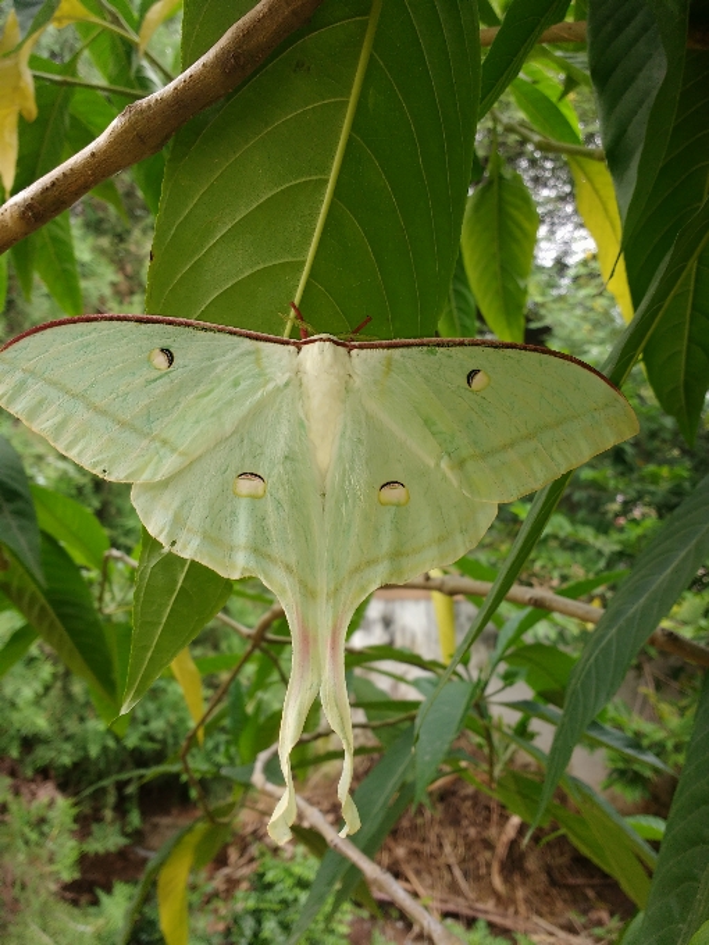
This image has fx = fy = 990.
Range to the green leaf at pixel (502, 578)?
~21.1 cm.
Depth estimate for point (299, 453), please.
~20.9 cm.
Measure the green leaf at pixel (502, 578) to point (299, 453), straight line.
~5.1 cm.
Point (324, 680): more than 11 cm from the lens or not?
Yep.
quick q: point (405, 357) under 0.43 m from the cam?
Yep.
